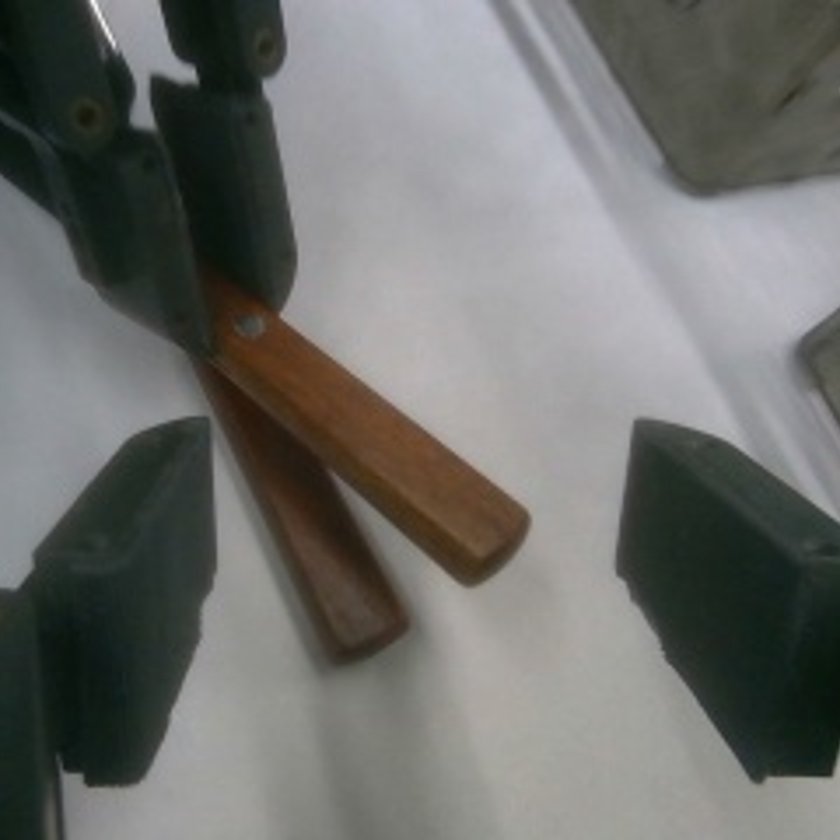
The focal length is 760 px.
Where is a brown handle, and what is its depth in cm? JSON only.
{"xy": [404, 470], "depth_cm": 11.0}
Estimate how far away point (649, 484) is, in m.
0.092
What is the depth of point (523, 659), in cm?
14.7
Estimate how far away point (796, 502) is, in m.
0.076
